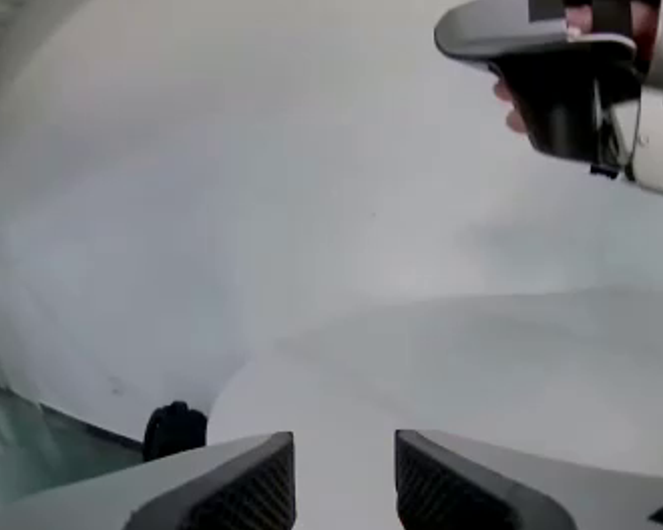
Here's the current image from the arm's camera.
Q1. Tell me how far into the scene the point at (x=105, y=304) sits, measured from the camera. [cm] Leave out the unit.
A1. 113.2

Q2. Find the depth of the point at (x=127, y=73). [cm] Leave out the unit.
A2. 85.8

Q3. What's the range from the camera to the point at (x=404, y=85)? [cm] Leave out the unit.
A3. 62.3

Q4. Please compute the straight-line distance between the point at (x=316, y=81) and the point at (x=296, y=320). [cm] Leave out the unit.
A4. 63.5

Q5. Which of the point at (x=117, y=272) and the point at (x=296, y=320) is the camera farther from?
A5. point at (x=117, y=272)

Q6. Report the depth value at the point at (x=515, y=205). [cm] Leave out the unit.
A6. 62.0

